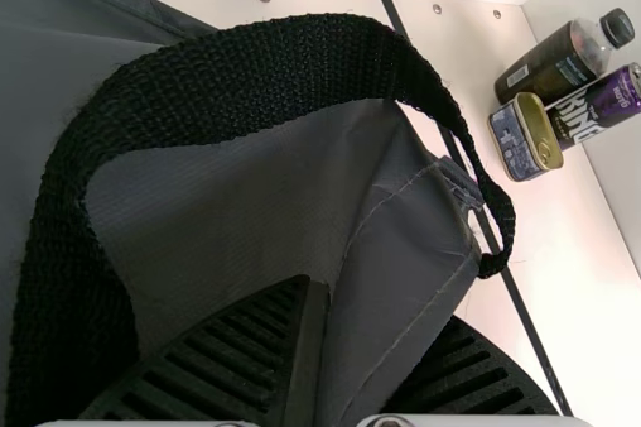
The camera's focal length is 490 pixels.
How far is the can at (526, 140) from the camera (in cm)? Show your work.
True span ≈ 9.2 cm
Edges: (511, 101), (539, 174)
Apparent span = √((539 − 511)² + (174 − 101)²) = 78 px
Distance from the camera = focal length × true span / apparent span = 490 × 9.2 / 78 = 57.8 cm
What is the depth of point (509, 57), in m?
0.685
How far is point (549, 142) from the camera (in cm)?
58.7
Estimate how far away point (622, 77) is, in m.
0.541
